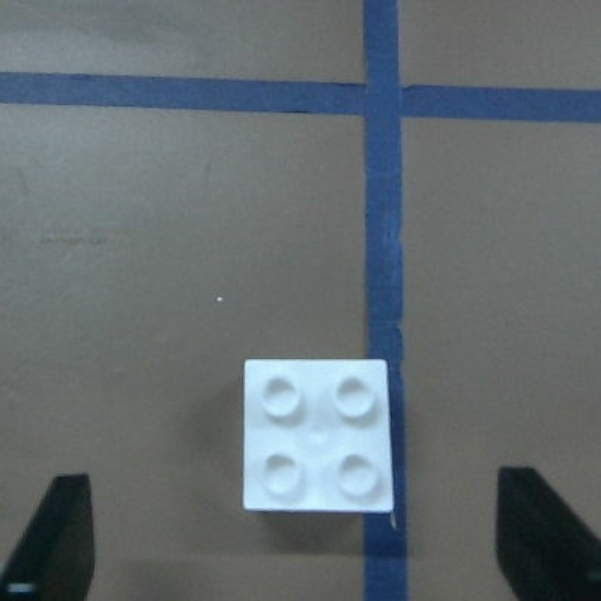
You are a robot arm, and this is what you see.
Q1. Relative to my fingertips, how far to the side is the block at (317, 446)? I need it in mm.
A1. 5 millimetres to the right

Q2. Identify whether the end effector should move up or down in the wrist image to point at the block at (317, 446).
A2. up

